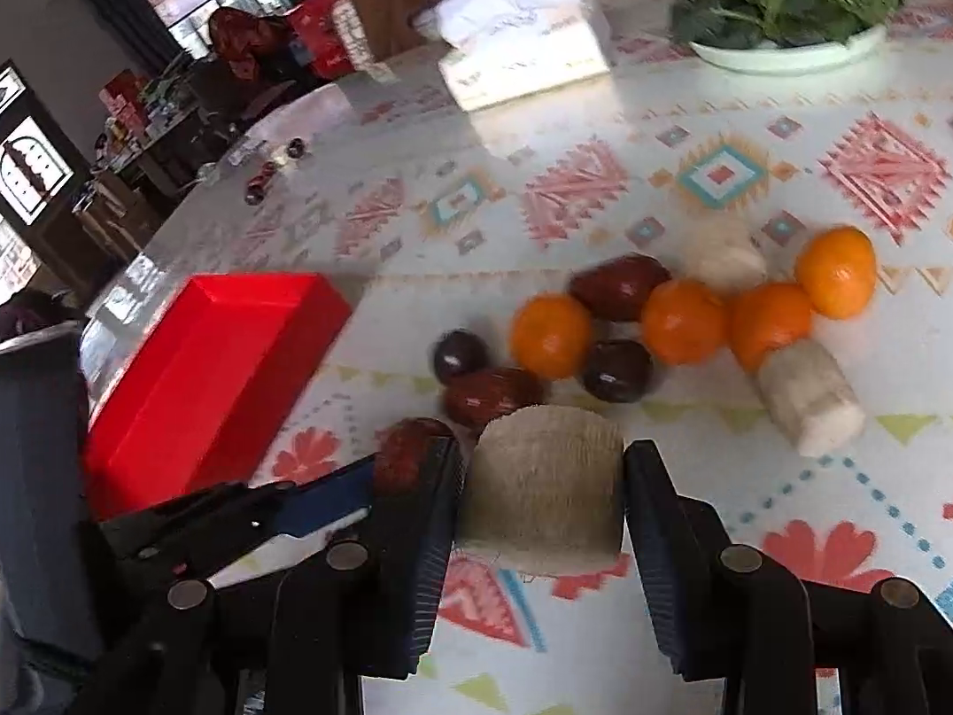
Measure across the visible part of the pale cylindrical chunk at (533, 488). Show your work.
Actual span ≈ 3.2 cm
Edges: (466, 481), (622, 498)
Span in pixels = √((622 − 466)² + (498 − 481)²) = 157 px
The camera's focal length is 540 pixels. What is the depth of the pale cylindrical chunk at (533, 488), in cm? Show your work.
Depth = focal length × actual span ÷ span in pixels = 540 × 3.2 ÷ 157 = 11.0 cm
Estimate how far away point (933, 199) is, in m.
0.207
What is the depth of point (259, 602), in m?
0.068
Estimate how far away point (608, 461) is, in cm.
10.8
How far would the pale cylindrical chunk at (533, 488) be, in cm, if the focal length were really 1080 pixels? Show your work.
Depth = focal length × actual span ÷ span in pixels = 1080 × 3.2 ÷ 157 = 22.0 cm
